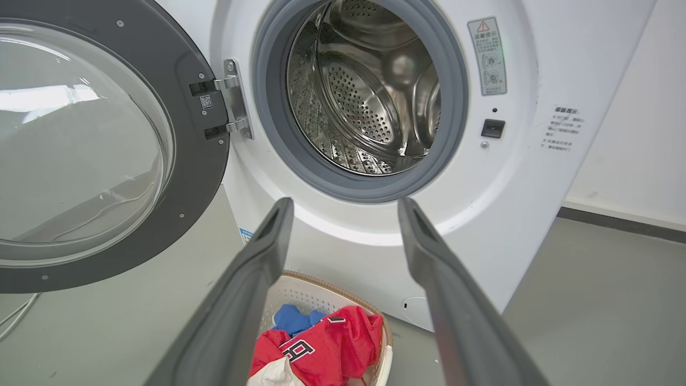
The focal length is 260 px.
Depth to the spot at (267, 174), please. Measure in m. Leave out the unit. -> 0.552
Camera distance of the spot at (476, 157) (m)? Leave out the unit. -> 0.350
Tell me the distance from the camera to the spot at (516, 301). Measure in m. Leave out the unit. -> 0.643
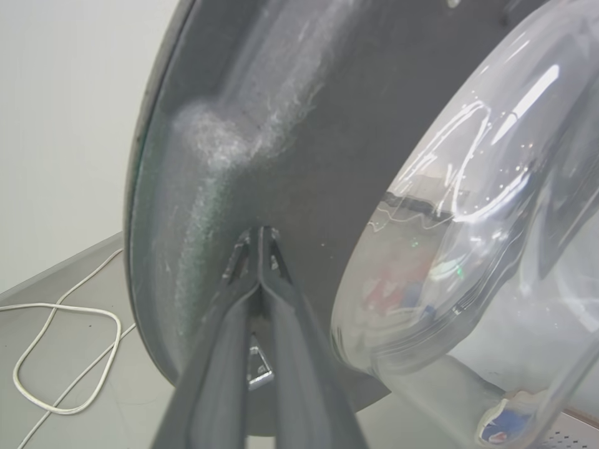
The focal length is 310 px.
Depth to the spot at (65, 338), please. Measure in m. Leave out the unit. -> 0.621
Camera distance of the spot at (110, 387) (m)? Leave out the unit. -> 0.562
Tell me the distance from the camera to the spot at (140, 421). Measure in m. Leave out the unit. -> 0.522
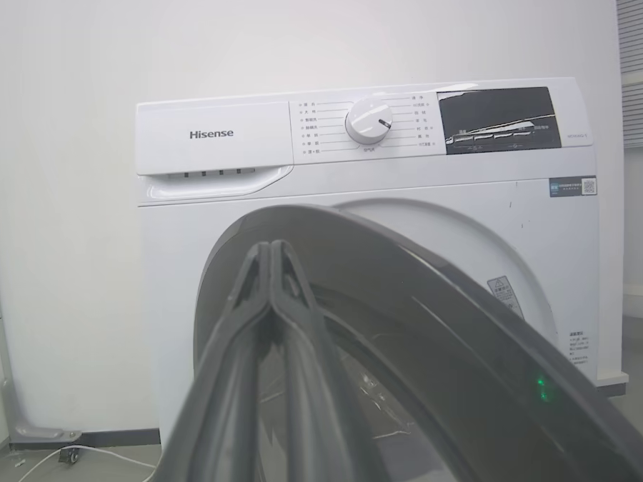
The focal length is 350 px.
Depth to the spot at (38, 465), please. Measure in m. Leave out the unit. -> 0.949
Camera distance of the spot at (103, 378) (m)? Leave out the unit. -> 1.019
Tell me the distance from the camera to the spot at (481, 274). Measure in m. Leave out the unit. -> 0.501
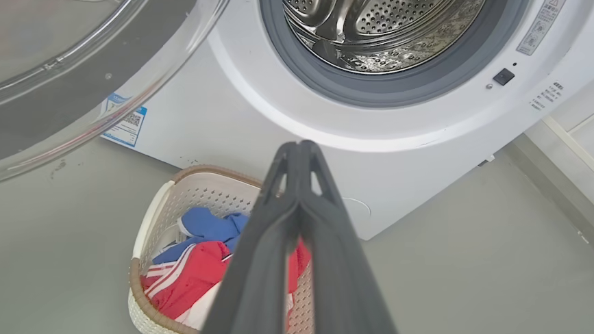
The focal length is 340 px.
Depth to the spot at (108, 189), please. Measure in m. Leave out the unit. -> 0.594
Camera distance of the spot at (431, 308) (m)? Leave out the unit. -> 0.803
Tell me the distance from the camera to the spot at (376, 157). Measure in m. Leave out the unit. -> 0.584
